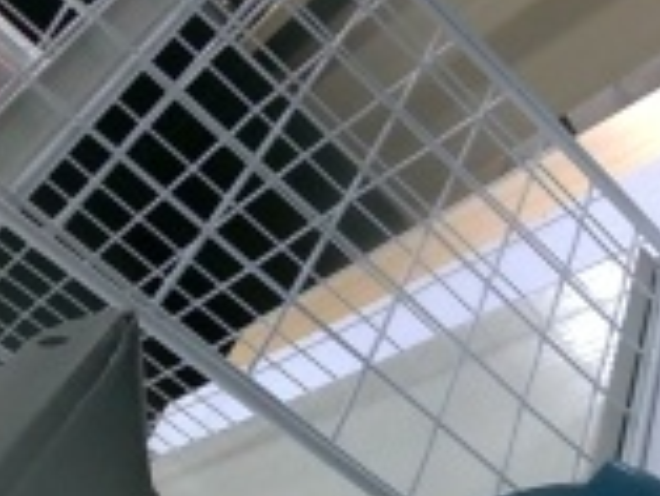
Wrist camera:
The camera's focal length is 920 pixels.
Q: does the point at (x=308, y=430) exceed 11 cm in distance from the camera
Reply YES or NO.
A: YES
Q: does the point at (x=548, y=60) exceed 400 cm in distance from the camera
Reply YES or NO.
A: NO
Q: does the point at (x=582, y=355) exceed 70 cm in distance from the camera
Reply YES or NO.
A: NO
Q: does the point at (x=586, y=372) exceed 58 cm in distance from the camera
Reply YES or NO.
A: NO
